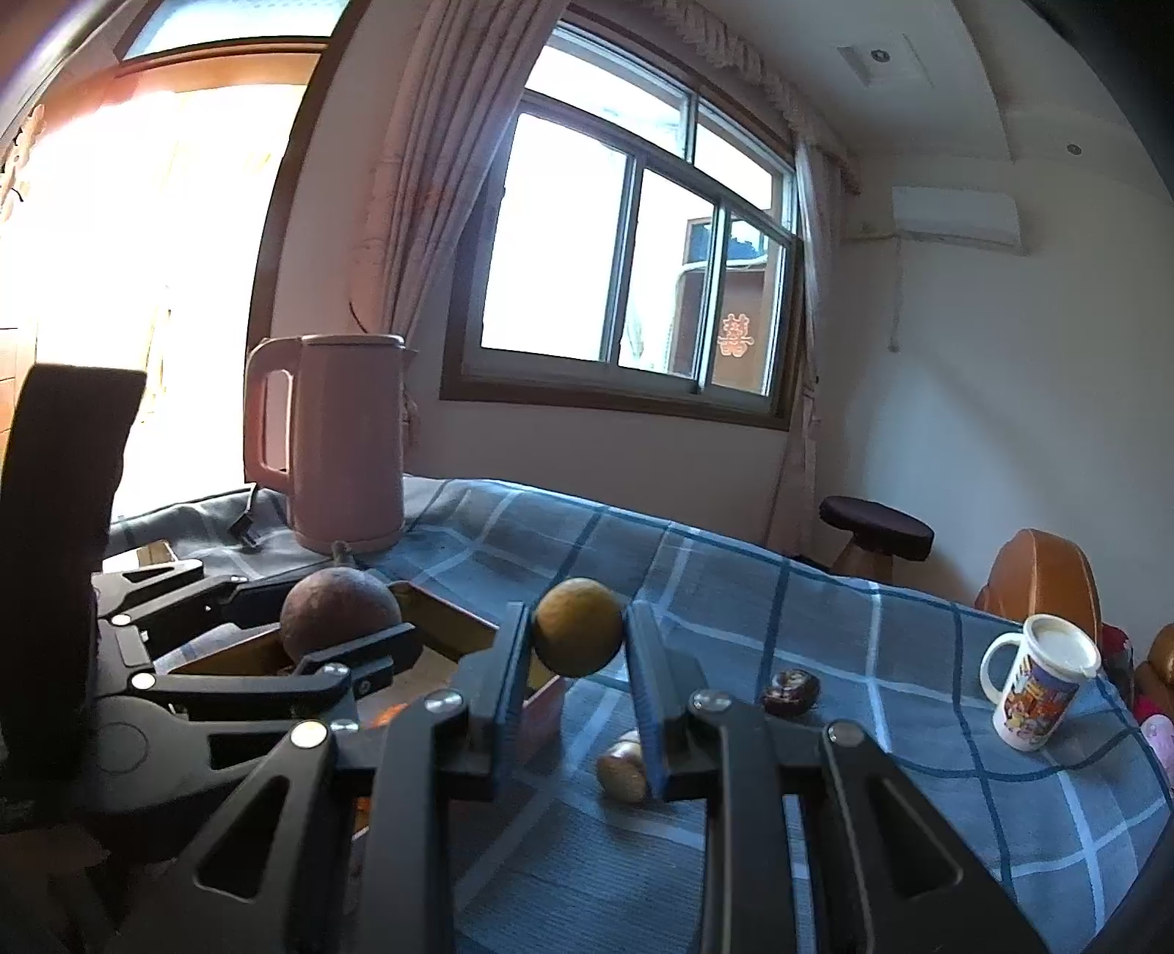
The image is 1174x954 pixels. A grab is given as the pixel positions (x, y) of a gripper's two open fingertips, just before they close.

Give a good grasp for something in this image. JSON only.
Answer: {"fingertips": [[753, 681], [825, 712]]}

